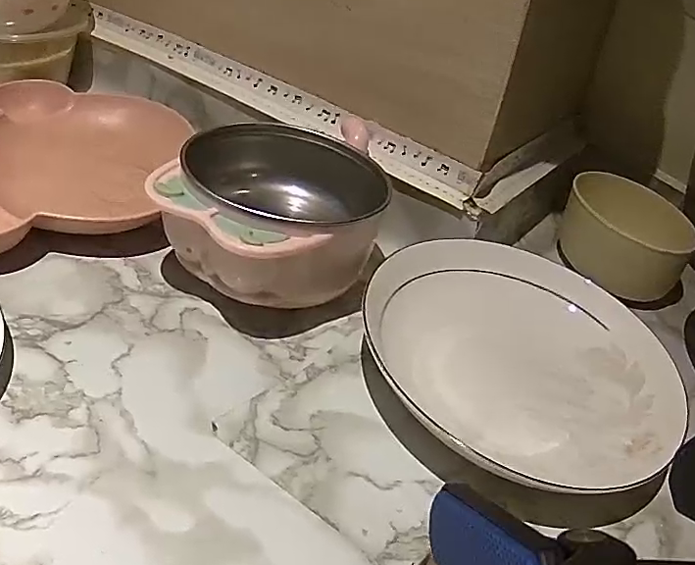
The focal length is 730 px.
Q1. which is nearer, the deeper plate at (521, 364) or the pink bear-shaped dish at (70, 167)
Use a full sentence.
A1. Of the pink bear-shaped dish at (70, 167) and the deeper plate at (521, 364), the one nearer the lens is the deeper plate.

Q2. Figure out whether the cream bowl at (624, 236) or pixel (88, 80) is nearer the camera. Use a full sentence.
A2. Comparing how far pixel (88, 80) and the cream bowl at (624, 236) are from the camera, the nearer is the cream bowl at (624, 236).

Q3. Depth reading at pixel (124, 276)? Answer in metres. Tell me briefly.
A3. Pixel (124, 276) lies at roughly 0.424 m from the camera.

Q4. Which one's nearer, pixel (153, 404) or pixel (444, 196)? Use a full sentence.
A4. From the camera's viewpoint, the closer of pixel (153, 404) and pixel (444, 196) is pixel (153, 404).

